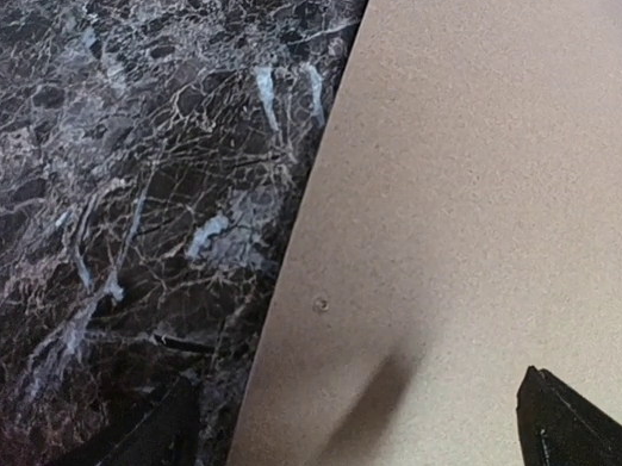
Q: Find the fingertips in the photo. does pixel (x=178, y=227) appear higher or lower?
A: Pixel (x=178, y=227) is higher in the photo.
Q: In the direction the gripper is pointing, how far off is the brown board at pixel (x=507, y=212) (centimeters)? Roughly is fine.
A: Approx. 7 cm.
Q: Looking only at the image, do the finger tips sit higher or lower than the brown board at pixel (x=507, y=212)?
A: In the image, the finger tips appear lower than the brown board at pixel (x=507, y=212).
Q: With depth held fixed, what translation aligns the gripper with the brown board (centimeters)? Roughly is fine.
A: 6 cm to the right and 2 cm up in the gripper's frame.
